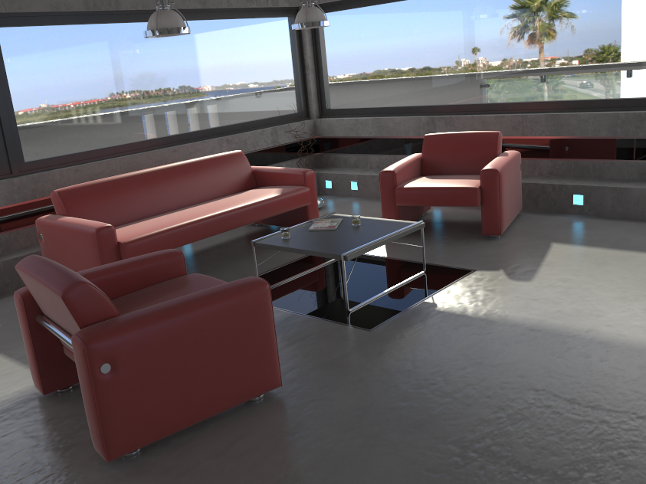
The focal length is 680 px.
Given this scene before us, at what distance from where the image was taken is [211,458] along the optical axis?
126 inches

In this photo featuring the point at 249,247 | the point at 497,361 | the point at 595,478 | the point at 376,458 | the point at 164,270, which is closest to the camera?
the point at 595,478

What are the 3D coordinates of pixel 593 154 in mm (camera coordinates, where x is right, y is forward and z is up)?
(2779, 7026, 902)

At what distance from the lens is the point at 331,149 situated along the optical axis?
9.34 m

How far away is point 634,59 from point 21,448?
6318 millimetres

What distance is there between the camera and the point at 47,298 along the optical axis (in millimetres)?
3434

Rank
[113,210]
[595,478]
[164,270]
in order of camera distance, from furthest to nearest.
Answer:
[113,210] → [164,270] → [595,478]

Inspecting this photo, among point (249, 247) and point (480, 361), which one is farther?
point (249, 247)

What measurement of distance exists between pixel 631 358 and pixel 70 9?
5.82 metres

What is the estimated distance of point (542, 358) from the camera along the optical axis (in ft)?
12.8

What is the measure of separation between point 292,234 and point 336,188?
11.6 ft

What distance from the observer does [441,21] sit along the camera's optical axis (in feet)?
26.1

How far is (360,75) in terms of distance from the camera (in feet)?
29.3

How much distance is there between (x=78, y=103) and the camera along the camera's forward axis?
6.93 m

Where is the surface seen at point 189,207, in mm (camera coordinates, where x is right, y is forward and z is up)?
(-1290, 6550, 330)

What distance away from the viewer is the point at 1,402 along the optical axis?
3.99m

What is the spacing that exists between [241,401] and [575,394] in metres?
1.72

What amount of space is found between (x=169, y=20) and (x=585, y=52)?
4.21 meters

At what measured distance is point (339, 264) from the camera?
6015 mm

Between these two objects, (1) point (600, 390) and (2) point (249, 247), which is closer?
(1) point (600, 390)

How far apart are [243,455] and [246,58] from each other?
6327 mm

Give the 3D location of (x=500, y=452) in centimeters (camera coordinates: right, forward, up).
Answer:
(79, 304, -94)

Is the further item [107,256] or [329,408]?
[107,256]
